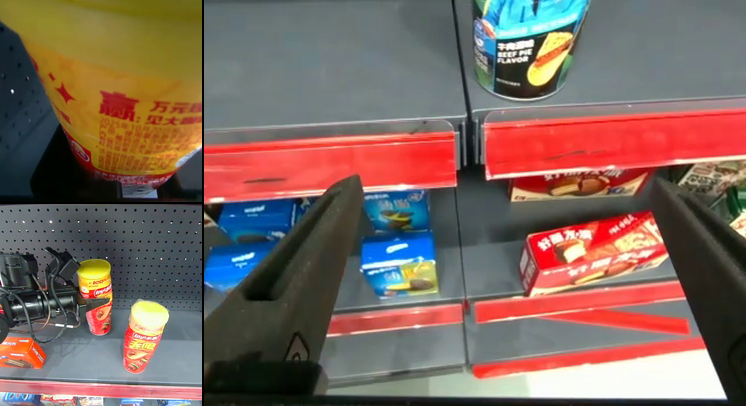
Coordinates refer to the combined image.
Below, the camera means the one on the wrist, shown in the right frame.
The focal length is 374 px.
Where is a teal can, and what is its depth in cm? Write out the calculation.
Location: (530, 41)
Edge pixels: (473, 47), (573, 47)
Apparent size = 573 - 473 = 100 px
True size ≈ 6.1 cm
Depth = focal length * true size / apparent size = 374 * 6.1 / 100 = 22.8 cm
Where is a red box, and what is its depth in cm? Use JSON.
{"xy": [592, 252], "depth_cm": 52.4}
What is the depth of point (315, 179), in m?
0.25
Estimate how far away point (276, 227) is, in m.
0.52
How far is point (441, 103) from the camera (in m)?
0.25
